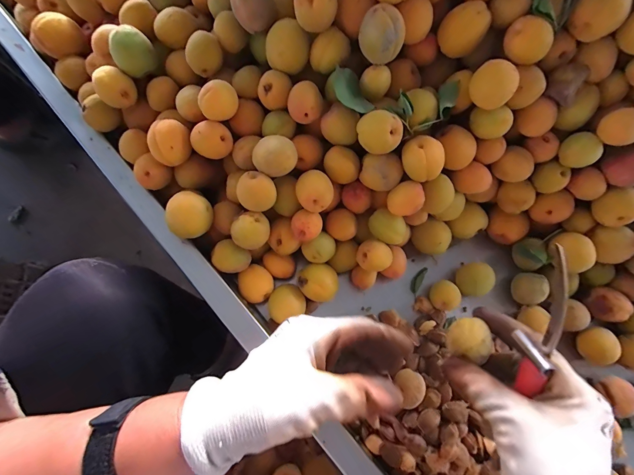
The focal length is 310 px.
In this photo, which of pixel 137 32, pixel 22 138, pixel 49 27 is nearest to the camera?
pixel 137 32

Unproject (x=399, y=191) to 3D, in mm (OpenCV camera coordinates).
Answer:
(82, -46, 311)

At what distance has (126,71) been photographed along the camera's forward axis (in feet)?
1.033

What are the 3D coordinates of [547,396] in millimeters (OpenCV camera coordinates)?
(162, 112, 221)

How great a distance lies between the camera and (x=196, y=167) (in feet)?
1.084

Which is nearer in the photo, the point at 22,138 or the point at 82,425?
the point at 82,425

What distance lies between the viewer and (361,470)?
0.326m

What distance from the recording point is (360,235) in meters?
0.358

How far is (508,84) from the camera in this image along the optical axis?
0.899 ft

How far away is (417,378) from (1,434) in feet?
1.111

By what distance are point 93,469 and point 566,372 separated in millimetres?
320

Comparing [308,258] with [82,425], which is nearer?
[82,425]

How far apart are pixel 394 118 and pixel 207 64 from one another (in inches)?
7.75

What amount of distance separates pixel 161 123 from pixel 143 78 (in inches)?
2.87

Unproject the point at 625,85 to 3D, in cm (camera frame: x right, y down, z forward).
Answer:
(29.7, -14.7, 30.2)

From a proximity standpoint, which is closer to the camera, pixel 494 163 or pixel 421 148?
pixel 421 148

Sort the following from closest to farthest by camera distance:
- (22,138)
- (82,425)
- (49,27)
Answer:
1. (82,425)
2. (49,27)
3. (22,138)

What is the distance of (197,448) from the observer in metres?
0.182

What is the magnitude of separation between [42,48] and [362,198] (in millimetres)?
402

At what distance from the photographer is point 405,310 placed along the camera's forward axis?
379 mm

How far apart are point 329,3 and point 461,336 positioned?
0.302m

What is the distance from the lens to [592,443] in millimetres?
199

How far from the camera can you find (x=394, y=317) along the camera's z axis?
0.359 meters
